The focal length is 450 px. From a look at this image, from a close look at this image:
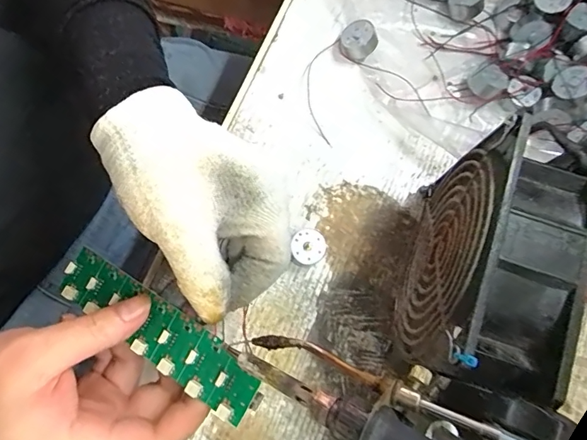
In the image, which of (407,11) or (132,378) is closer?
(132,378)

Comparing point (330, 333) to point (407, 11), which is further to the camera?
point (407, 11)

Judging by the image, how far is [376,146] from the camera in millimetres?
326

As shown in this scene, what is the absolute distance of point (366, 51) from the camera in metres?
0.328

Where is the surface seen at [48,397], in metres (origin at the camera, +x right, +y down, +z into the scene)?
(-0.117, 0.085, 0.205)

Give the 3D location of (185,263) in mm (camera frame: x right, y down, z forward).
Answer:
(-50, 20, 202)

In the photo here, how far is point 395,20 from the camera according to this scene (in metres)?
0.345

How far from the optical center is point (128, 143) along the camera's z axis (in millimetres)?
208

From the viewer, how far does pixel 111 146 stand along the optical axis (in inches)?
8.27

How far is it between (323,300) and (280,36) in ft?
0.649

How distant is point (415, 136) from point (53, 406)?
0.278 metres

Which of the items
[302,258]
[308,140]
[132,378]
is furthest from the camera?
[308,140]

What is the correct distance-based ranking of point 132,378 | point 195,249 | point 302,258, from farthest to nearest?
point 302,258 → point 132,378 → point 195,249

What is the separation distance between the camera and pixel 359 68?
33.6 centimetres

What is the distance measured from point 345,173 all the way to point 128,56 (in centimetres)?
16.2

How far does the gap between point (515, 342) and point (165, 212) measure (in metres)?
0.162

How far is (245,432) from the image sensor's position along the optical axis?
277 mm

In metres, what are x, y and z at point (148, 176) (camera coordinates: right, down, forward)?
(-0.068, -0.020, 0.203)

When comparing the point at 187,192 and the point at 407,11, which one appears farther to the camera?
the point at 407,11

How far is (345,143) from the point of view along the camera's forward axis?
12.74 inches

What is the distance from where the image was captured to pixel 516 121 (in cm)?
21.0

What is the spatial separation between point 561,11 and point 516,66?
0.151ft

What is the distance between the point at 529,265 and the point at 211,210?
138mm
